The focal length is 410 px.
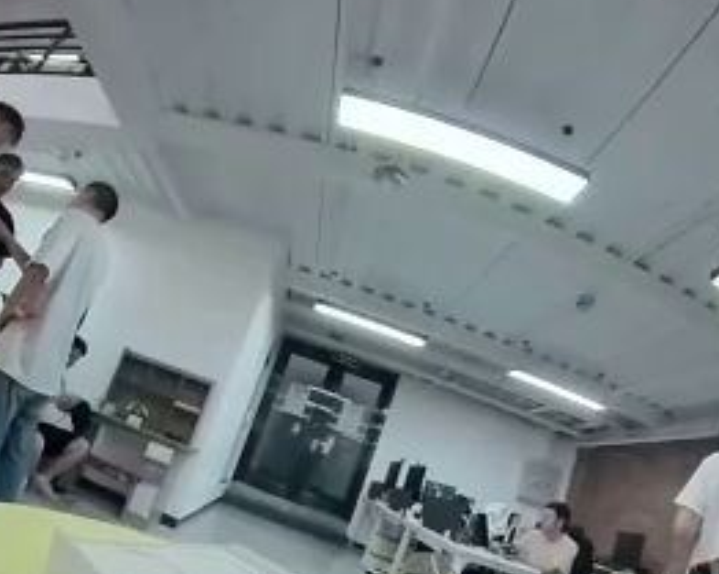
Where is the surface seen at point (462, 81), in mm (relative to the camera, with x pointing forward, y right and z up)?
(2172, 545, 1068)

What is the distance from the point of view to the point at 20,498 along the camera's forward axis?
182.5 centimetres

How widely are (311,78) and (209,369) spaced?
236.2 centimetres

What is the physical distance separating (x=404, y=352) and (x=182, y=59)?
3675 mm

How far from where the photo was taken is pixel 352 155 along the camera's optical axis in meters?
2.854

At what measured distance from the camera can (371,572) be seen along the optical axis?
12.523 feet

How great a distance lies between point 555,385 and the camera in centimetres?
445.5

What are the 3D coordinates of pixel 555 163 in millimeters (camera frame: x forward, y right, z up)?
(1939, 904, 587)

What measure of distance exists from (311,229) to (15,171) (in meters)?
2.464

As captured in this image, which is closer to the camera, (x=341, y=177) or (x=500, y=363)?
(x=341, y=177)

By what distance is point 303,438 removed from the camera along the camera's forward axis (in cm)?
450.2

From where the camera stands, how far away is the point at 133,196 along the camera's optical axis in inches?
156.22

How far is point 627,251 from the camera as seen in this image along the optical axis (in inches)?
111.62

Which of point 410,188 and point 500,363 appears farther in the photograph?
point 500,363

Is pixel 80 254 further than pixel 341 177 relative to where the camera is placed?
No

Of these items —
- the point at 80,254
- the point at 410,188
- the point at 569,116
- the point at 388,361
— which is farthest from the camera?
the point at 388,361

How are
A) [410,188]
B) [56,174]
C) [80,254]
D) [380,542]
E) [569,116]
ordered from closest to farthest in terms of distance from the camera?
1. [80,254]
2. [569,116]
3. [410,188]
4. [56,174]
5. [380,542]

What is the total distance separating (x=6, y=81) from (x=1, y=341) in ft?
10.576

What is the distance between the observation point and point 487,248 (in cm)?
336.0

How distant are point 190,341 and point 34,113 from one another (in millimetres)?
2358

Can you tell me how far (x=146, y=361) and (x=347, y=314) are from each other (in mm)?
2071

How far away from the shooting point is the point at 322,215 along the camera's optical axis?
3.631 metres

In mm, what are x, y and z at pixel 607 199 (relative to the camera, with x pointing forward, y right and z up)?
(2527, 1523, 583)
